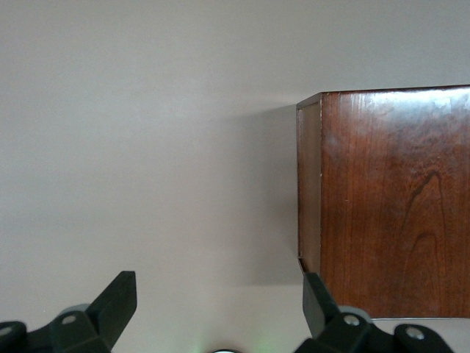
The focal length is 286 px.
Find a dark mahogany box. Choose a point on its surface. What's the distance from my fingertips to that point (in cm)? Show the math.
Where the fingertips would meet: pixel (219, 287), depth ≈ 16.4 cm
Dark mahogany box: pixel (389, 199), depth ≈ 40.1 cm
Forward = object depth - fingertip depth = 40.1 - 16.4 = 23.7 cm
Right of the fingertips ≈ 22.6 cm
Down from the fingertips ≈ -3.4 cm
Straight-line distance = sqrt(forward^2 + right^2 + down^2) = sqrt(23.7^2 + 22.6^2 + (-3.4)^2) = 32.9 cm
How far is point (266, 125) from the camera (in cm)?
59.6
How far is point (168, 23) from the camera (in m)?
0.57
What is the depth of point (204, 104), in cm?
59.6
